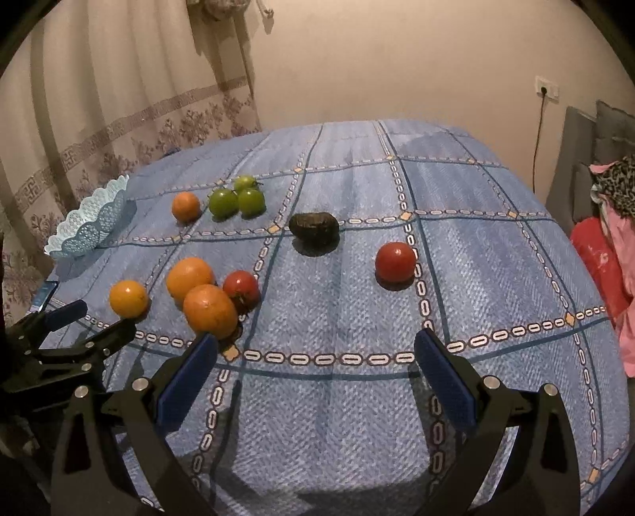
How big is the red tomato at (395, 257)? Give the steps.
Real size ≈ 2.7 cm
Edges: (395, 242), (395, 282)
Apparent size = 282 - 242 = 40 px
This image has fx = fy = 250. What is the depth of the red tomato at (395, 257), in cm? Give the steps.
Depth = focal length · real size / apparent size = 250 · 2.7 / 40 = 16.9 cm
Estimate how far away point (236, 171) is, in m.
0.362
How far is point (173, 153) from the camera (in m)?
0.606
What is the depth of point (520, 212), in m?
0.191
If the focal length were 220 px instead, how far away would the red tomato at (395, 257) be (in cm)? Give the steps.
Depth = focal length · real size / apparent size = 220 · 2.7 / 40 = 14.8 cm
